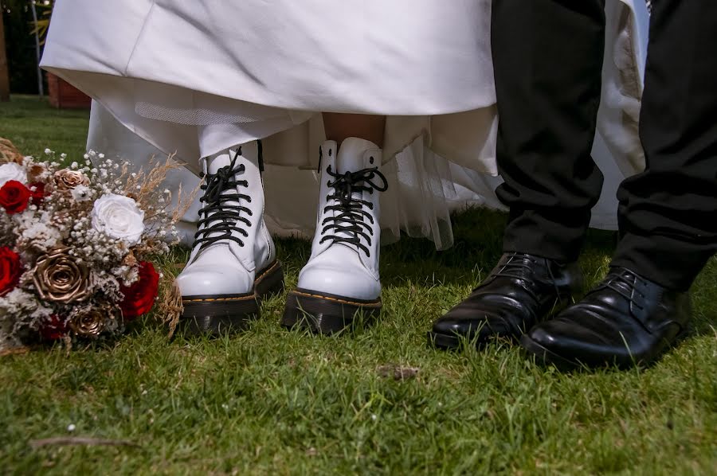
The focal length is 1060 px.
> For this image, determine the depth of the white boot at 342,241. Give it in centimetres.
131.4 centimetres.
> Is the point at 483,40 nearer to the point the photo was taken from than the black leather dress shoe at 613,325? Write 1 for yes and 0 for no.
0
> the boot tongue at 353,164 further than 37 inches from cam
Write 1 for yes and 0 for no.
1
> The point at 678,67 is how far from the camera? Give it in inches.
45.3 inches.
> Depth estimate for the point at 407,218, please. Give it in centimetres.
167.5 centimetres.
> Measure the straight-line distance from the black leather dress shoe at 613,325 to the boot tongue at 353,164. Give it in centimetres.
39.6 centimetres.
